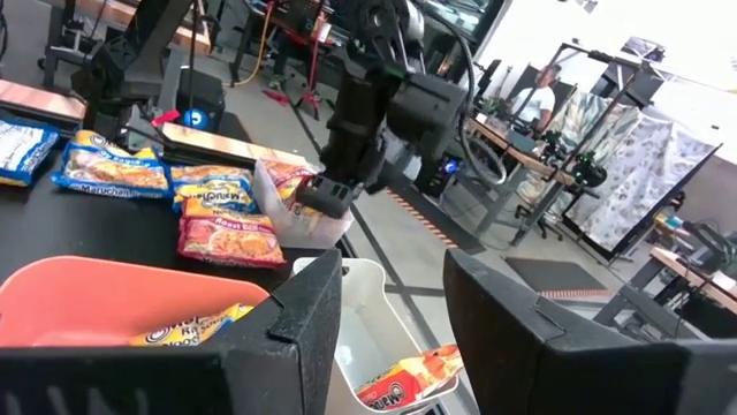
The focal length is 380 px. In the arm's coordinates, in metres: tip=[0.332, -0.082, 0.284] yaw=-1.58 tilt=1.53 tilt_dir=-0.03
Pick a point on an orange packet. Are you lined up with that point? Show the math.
Orange packet: pixel (423, 372)
Going straight down, the gripper lands: below the image
Gap right in the image ≈ 0.115 m
Gap up in the image ≈ 0.138 m
Image right, in the arm's axes = (cos(yaw), sin(yaw)) = (cos(-1.58), sin(-1.58)) = (-0.009, -1.000)
Image up, in the arm's axes = (-sin(yaw), cos(yaw)) = (1.000, -0.009)
Move = gap right × image right + gap up × image up = 0.115 × (-0.009, -1.000) + 0.138 × (1.000, -0.009) = (0.137, -0.116) m
Target = tip + move = (0.332, -0.082) + (0.137, -0.116) = (0.469, -0.198) m
Length of the move = √(0.137² + (-0.116)²) = 0.180 m
Lined up (within 0.02 m)? 0.180 ≥ 0.02, so no
